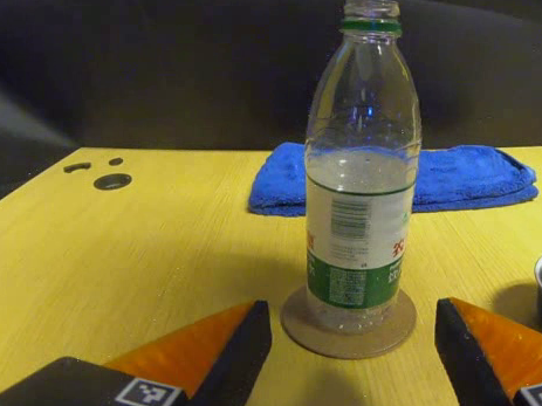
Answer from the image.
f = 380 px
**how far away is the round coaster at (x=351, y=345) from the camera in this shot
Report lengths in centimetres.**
23.0

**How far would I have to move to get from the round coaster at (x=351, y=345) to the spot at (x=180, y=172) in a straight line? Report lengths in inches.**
13.8

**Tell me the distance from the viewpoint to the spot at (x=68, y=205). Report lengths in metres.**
0.423

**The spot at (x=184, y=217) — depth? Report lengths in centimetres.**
40.3

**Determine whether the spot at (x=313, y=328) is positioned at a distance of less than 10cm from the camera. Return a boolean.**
false

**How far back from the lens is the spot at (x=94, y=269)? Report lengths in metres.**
0.320

